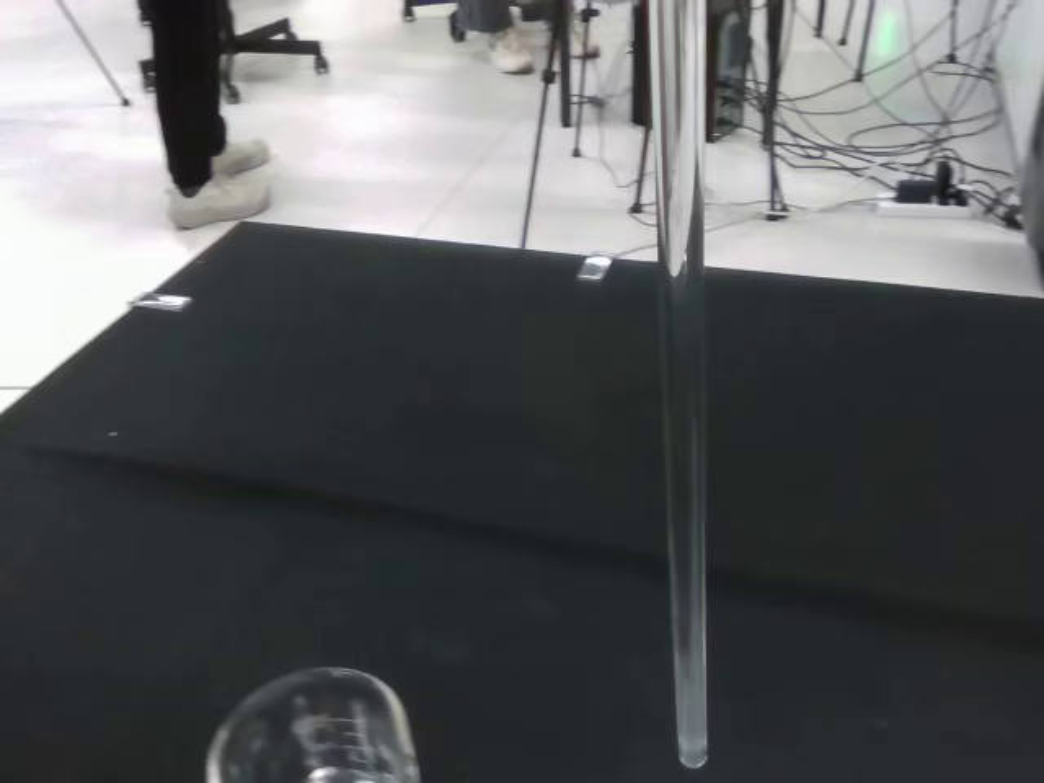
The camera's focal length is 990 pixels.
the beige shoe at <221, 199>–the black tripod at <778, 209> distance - 145.8 cm
